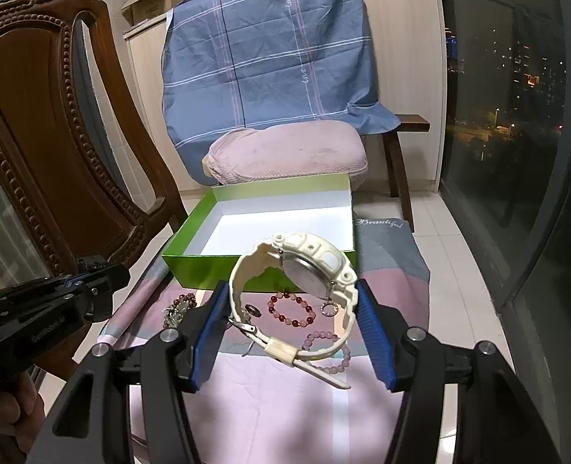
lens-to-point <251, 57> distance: 0.900 m
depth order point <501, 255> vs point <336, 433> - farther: point <501, 255>
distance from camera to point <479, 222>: 0.812 m
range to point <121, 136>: 1.056 m
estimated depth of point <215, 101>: 0.988 m
